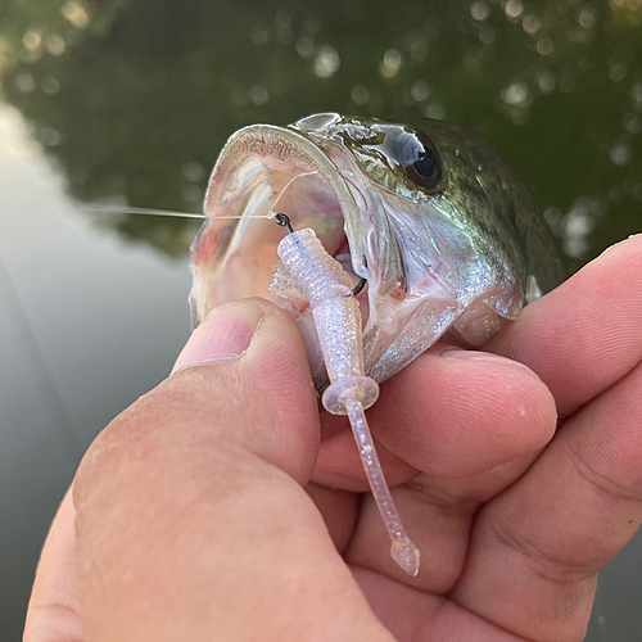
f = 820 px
- the soft plastic lure seen at (344, 362) depth (inches): 5
- the surface at (479, 339) depth from viewpoint (inches): 6
- more distant of the surface at (530, 541) / the surface at (383, 346): surface at (530, 541)
- distance the surface at (530, 541) to the soft plastic lure seen at (344, 362) (inches): 3
- measured depth of the surface at (560, 329) (inches): 6
